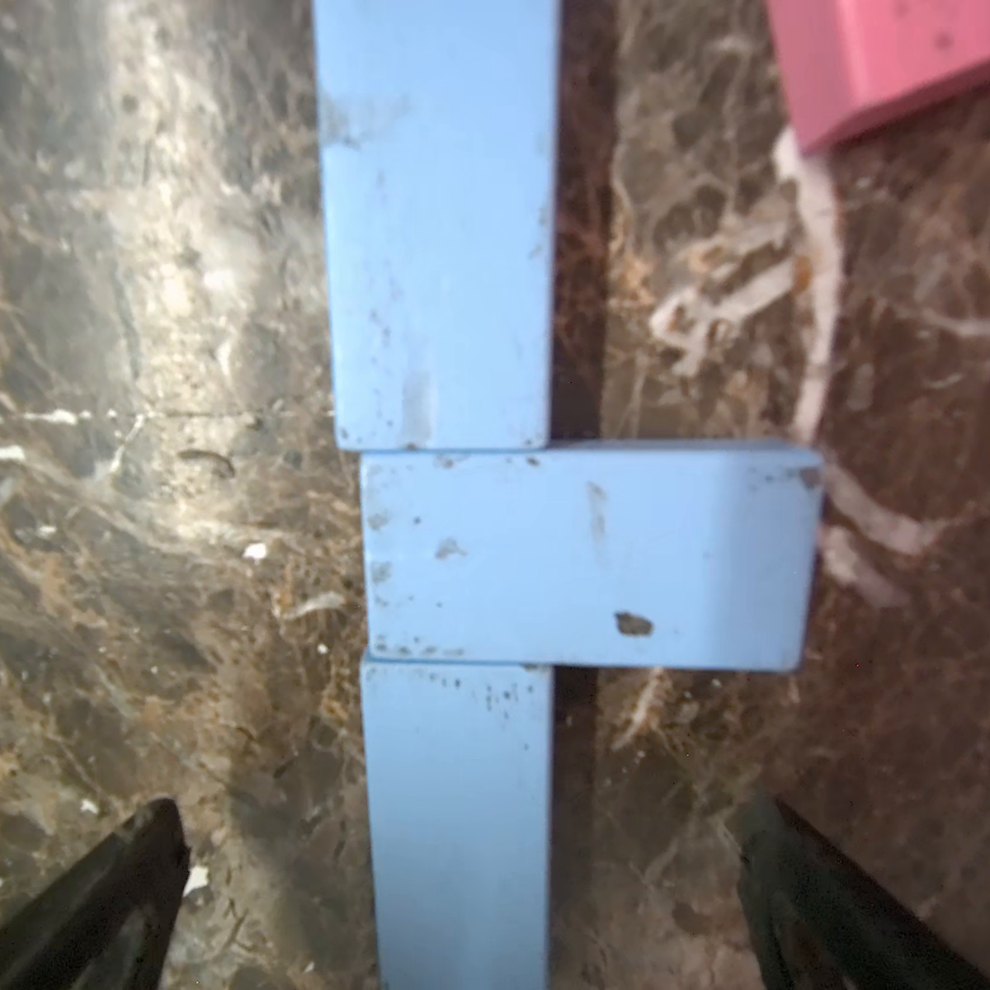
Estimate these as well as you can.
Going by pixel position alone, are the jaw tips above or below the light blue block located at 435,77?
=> below
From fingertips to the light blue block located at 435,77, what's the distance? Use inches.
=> 4.0 in
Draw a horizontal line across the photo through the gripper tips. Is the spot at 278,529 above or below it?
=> above
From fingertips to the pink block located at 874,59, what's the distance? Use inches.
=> 4.4 in
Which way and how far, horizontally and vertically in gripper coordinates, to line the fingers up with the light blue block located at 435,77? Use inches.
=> left 0.1 in, then up 4.0 in
